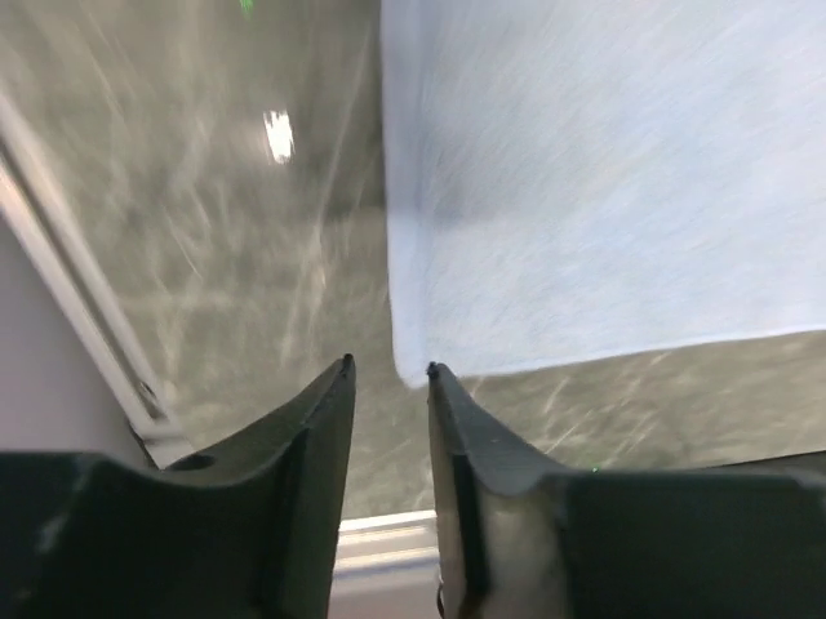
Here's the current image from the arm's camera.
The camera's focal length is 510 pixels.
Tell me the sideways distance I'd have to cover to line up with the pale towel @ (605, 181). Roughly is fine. Right 8 cm.
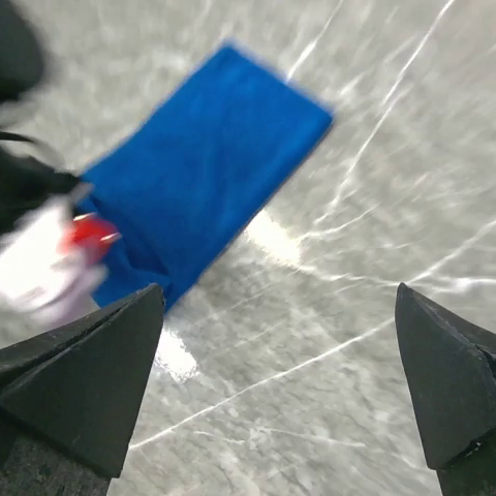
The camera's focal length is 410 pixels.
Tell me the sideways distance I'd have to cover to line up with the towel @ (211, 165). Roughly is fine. Left 8 cm.
